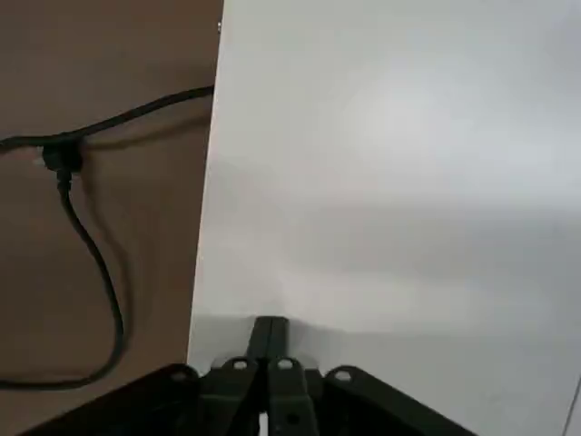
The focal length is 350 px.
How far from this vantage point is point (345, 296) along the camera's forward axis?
0.151 metres

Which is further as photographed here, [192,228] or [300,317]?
[192,228]

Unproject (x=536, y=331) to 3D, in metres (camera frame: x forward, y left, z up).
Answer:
(0.155, -0.108, -0.048)

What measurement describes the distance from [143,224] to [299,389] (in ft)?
1.003

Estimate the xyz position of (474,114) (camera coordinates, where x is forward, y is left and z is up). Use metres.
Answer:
(0.140, -0.073, 0.043)

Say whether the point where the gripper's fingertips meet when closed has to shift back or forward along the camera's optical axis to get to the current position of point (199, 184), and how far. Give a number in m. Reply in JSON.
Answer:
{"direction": "forward", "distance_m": 0.195}

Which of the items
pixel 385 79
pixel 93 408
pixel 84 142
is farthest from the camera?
pixel 84 142

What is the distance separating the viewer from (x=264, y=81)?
137 mm

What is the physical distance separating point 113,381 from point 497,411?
37.8 centimetres

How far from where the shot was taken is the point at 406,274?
0.492 feet

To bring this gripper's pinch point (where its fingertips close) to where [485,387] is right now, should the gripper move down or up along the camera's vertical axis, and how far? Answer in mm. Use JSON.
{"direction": "down", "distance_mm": 24}

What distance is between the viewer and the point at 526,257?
0.150 metres

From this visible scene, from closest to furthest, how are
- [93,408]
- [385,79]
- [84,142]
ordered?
[93,408] < [385,79] < [84,142]

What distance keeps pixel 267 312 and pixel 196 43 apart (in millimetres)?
279

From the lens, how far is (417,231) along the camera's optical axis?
0.147 meters

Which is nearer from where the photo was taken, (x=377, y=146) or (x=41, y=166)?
(x=377, y=146)

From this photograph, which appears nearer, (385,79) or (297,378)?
(297,378)

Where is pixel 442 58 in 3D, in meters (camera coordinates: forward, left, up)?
(0.136, -0.059, 0.064)

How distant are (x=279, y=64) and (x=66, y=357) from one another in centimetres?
40.0

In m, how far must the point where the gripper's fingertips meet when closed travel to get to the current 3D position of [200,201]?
0.227

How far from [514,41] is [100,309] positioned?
1.331 ft

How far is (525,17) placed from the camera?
0.439ft

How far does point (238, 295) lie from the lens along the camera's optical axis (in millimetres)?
151

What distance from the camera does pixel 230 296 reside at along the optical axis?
0.495 feet

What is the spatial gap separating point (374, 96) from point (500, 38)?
0.053 metres

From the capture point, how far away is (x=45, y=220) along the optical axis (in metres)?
0.351

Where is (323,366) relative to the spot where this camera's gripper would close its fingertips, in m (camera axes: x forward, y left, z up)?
(0.000, -0.022, -0.013)
